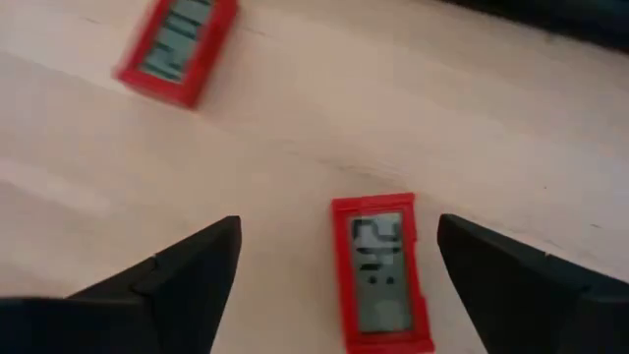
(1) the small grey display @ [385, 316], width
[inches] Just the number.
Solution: 0.8
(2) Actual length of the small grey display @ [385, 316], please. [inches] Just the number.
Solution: 1.8
